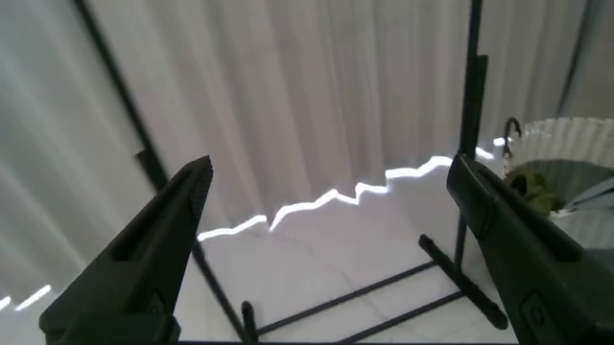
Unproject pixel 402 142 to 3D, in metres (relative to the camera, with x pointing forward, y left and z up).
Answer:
(1.555, -0.476, 0.161)

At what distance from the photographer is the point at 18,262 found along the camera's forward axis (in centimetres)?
125.9

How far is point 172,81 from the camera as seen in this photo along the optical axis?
1.134 meters

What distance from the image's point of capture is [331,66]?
4.186ft

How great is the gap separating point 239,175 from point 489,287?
3.447ft

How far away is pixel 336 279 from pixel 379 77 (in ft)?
2.834

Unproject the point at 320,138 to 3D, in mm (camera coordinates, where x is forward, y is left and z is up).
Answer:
(1425, -64, 165)

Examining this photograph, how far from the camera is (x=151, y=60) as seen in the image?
108.3 centimetres

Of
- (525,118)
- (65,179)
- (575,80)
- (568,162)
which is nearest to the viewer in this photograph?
(568,162)

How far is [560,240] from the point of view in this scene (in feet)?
0.476

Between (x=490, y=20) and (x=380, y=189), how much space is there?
895mm

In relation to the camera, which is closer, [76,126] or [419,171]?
[76,126]

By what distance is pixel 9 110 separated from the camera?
3.383 feet

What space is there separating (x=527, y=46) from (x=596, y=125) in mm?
692

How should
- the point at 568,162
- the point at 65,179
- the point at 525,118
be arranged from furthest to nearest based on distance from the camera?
the point at 525,118, the point at 65,179, the point at 568,162

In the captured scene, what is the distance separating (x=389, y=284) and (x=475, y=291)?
27.2cm

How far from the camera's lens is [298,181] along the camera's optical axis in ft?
4.936

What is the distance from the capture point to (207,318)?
3.729 feet

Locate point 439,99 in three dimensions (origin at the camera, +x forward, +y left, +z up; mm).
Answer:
(1506, -643, 366)

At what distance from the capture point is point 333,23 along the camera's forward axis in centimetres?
120.0

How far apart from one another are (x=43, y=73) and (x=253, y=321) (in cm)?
107.9

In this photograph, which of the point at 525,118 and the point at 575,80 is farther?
the point at 525,118
